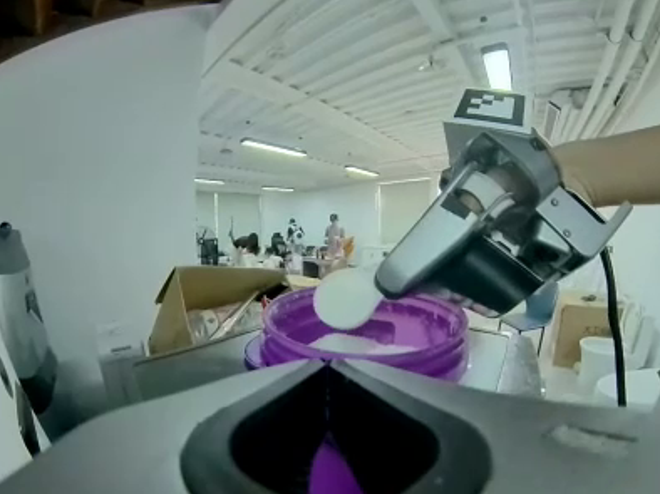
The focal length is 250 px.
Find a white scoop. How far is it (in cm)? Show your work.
Location: (349, 295)
Endpoints: (334, 271), (359, 326)
Span in the image = √((359 - 334)² + (326 - 271)²) = 60 px
Real span ≈ 4.3 cm
Depth = focal length × real span / span in the image = 250 × 4.3 / 60 = 17.9 cm
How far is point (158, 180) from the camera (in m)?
1.148
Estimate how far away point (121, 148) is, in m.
0.979
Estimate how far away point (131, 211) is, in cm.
104.9
